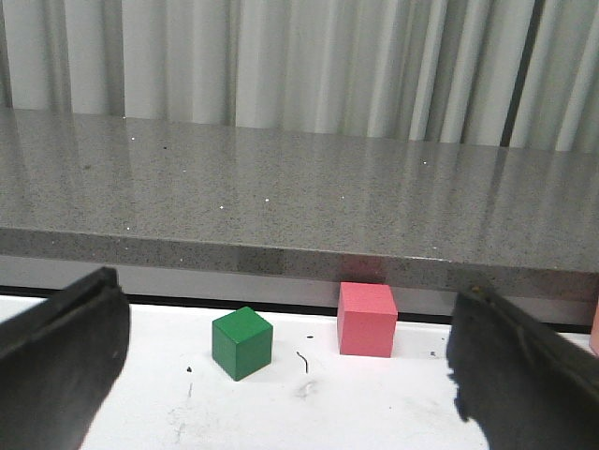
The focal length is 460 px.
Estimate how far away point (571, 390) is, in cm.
6.8
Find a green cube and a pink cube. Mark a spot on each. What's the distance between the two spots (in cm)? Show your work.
Green cube: at (241, 335), depth ≈ 47.4 cm
Pink cube: at (367, 313), depth ≈ 50.8 cm
Difference in the image plane ≈ 13.5 cm
Depth difference = 50.8 − 47.4 = 3.4 cm
Total distance = √(difference in the image plane² + depth difference²) = √(13.5² + 3.4²) = 13.9 cm
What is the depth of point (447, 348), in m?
0.101
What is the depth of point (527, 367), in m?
0.077
